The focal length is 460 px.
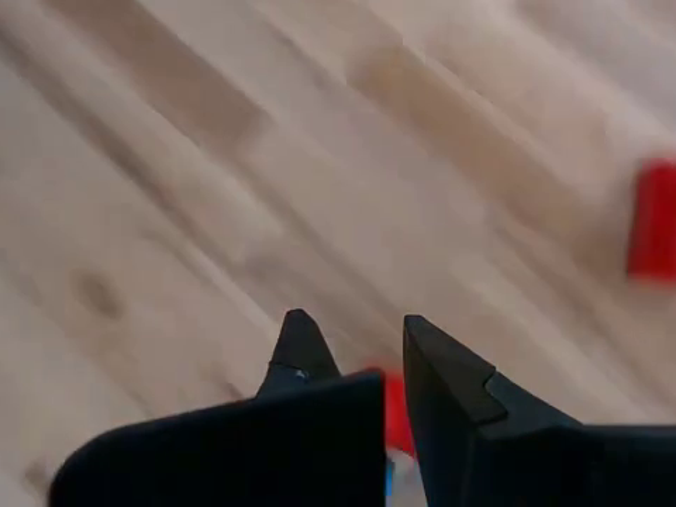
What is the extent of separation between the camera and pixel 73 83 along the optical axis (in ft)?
1.007

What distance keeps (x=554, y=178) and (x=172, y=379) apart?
0.246 metres

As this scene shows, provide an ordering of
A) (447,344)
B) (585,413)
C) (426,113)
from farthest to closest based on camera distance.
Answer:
1. (426,113)
2. (585,413)
3. (447,344)

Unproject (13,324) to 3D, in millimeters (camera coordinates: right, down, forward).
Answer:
(-204, 45, 300)

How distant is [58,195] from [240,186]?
4.81 inches

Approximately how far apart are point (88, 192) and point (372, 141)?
18.2cm

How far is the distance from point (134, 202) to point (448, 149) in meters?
0.193

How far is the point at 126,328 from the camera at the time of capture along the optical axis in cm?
28.5

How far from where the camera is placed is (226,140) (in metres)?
0.282

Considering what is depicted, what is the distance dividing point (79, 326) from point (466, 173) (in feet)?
0.821

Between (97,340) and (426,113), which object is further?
(97,340)

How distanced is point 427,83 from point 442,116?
0.84 inches

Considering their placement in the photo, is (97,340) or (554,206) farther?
(97,340)

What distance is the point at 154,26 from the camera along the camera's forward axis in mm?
299

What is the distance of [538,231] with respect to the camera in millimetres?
242

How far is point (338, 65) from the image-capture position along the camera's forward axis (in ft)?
0.893

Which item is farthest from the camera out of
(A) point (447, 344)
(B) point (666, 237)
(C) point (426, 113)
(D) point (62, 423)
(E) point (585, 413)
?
(D) point (62, 423)

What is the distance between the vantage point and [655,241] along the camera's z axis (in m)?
0.209

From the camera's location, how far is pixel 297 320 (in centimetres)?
9.9

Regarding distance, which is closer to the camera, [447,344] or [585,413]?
[447,344]

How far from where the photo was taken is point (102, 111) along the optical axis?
0.301 m

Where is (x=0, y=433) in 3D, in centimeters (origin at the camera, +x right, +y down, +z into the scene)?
(-20.8, 11.1, 29.5)

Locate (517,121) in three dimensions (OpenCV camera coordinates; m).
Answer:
(0.100, -0.073, 0.249)
